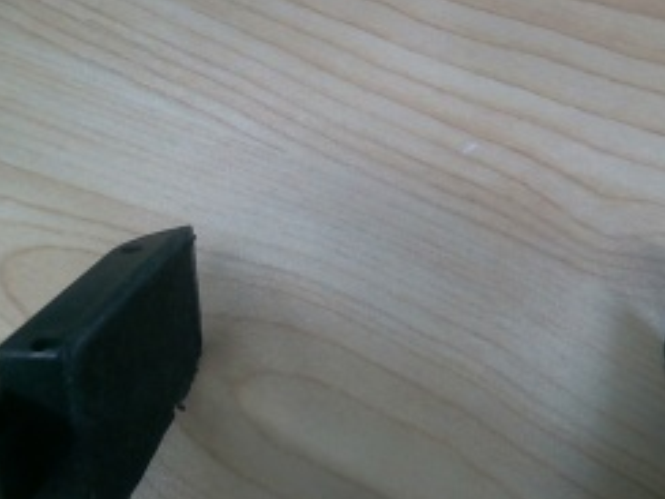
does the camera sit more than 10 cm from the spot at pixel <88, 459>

no

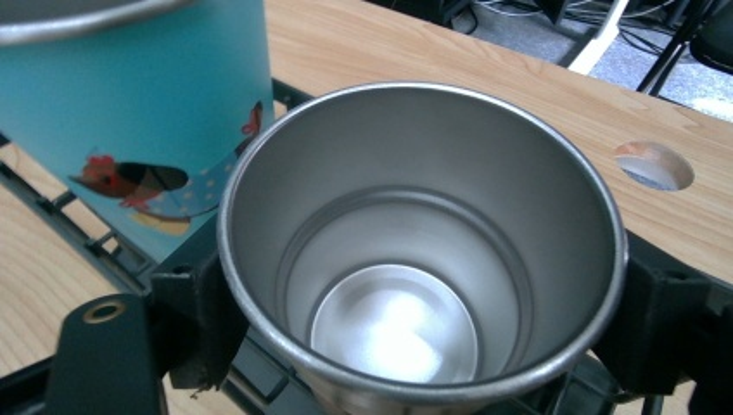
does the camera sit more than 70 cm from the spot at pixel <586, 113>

no

